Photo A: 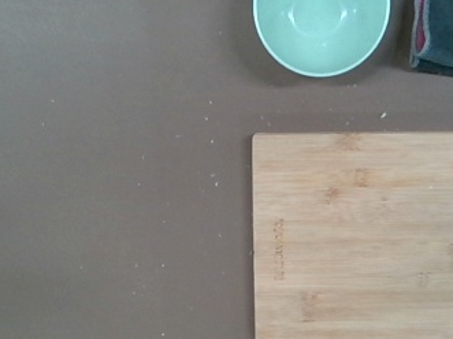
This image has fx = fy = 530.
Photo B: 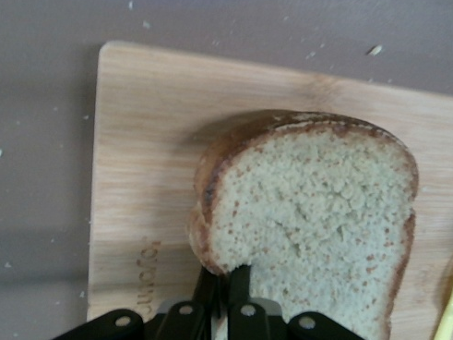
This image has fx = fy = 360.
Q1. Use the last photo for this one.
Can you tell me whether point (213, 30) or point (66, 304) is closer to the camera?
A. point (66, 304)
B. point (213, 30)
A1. B

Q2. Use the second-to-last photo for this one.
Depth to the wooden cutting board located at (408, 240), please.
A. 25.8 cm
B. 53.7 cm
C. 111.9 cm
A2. B

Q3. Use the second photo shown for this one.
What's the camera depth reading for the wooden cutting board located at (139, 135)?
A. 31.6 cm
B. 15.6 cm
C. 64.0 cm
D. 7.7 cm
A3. B

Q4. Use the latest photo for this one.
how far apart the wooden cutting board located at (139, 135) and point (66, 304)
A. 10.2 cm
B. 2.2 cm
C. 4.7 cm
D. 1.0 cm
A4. A

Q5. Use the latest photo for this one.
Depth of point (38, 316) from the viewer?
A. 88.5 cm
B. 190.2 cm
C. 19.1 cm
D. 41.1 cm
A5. C

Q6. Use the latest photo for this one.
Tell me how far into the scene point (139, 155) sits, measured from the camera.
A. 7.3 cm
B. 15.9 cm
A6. B

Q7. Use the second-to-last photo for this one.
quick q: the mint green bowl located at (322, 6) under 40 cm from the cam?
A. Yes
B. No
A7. B

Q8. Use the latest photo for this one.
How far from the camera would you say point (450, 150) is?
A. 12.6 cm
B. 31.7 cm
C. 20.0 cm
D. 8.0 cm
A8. C

